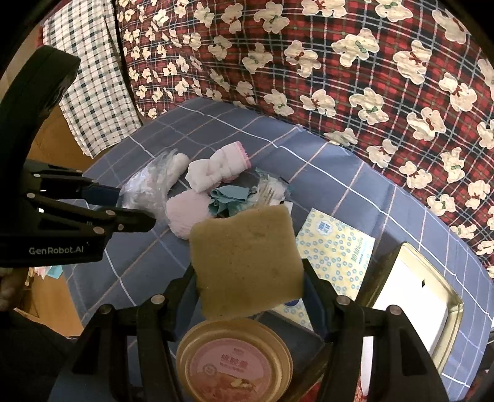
**Question:** How wide is the tan sponge where the fingers would close on it? Answer in a sentence.
**Answer:** I'd say 5.8 centimeters.

**Question:** Depth-wise, which is further back, the tan sponge or the metal tin at (235, 359)? Answer in a sentence.
**Answer:** The metal tin is deeper.

